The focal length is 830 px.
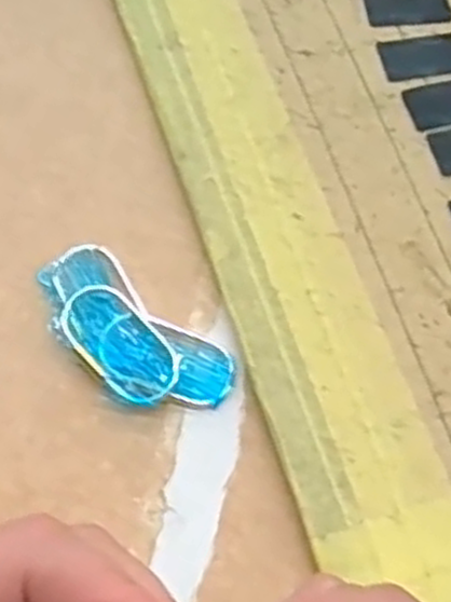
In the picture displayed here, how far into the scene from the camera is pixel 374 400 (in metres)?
0.352

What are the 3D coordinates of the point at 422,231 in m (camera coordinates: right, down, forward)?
(0.089, -0.032, 0.385)

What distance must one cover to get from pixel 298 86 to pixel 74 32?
11.6 centimetres

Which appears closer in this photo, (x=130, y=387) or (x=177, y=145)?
(x=130, y=387)

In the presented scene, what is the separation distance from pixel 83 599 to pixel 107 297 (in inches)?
7.43

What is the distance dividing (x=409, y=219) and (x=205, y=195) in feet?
0.306

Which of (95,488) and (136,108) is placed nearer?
(95,488)

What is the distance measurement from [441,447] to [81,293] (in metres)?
0.162

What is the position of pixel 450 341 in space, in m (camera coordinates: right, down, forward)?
(0.095, 0.017, 0.365)

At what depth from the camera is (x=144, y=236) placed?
38.0 cm

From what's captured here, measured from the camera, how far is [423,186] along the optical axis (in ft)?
1.293

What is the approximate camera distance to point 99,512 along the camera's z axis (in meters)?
0.334

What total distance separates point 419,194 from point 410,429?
0.368 ft

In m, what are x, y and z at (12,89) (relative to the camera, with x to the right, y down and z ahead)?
(-0.105, -0.104, 0.401)

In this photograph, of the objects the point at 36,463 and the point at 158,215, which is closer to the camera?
the point at 36,463

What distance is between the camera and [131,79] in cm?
40.7

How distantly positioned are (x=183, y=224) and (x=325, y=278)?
0.068 metres

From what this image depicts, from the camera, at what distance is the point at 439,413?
1.152 ft

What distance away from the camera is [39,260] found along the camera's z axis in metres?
0.371

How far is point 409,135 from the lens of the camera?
0.404 meters

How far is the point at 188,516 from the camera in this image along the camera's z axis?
335 mm
